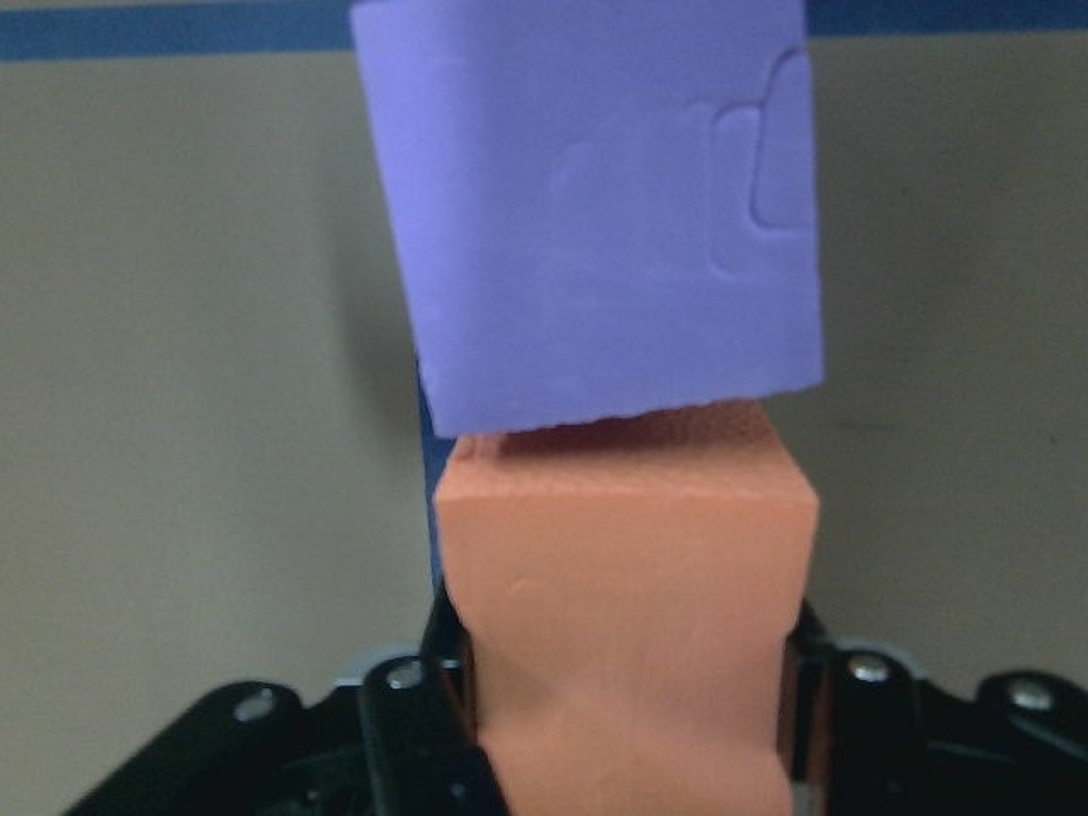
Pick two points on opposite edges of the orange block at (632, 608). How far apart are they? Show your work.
Real size ≈ 5.1 cm
Opposite edges: (458, 608), (798, 608)
Apparent size = 798 - 458 = 340 px
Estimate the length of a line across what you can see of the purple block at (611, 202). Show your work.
Real size ≈ 5.5 cm
Opposite edges: (391, 219), (813, 187)
Apparent size = sqrt((813 - 391)^2 + (219 - 187)^2) = 423 px
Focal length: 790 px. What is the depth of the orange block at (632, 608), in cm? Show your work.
Depth = focal length * real size / apparent size = 790 * 5.1 / 340 = 11.8 cm
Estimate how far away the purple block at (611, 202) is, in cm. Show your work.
Depth = focal length * real size / apparent size = 790 * 5.5 / 423 = 10.3 cm
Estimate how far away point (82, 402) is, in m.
0.18
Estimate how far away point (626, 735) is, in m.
0.13
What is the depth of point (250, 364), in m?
0.18
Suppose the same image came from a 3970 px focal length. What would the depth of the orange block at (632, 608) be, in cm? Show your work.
Depth = focal length * real size / apparent size = 3970 * 5.1 / 340 = 59.5 cm
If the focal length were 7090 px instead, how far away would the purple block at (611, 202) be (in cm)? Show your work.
Depth = focal length * real size / apparent size = 7090 * 5.5 / 423 = 92.2 cm
